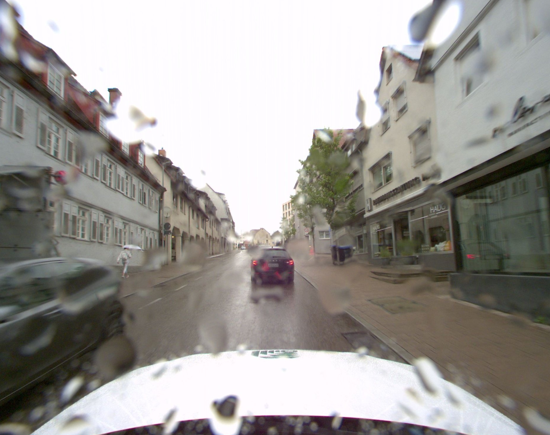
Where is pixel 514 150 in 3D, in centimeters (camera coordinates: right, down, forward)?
(391, -107, 485)

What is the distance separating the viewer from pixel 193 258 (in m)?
34.8

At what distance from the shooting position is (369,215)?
1749cm

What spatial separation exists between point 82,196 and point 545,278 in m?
15.0

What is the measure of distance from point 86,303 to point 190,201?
29.4m

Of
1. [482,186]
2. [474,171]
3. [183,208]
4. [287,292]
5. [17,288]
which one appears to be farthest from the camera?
[183,208]

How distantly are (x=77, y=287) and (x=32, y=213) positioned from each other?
14.5 ft

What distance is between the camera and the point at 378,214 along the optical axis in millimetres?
16528

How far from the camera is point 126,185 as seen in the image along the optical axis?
56.4 ft

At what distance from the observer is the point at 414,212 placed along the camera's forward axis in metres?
13.6

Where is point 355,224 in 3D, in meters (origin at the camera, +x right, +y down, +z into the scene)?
(6.79, 0.60, 24.30)

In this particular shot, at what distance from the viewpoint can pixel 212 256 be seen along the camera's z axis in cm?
4465

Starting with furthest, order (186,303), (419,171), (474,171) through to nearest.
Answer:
(419,171)
(186,303)
(474,171)

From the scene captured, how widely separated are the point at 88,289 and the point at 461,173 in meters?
7.04

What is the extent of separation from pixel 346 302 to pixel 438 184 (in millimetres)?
3524

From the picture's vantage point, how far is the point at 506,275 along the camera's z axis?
531 cm

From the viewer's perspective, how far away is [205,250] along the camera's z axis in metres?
42.6

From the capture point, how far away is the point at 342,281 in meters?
10.8

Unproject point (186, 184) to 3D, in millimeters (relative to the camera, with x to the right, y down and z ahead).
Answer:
(-10517, -3715, 34021)

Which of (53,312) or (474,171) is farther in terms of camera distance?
(474,171)

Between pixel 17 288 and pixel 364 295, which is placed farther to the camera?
pixel 364 295

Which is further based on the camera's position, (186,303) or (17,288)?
(186,303)

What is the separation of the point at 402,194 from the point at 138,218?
15419 mm
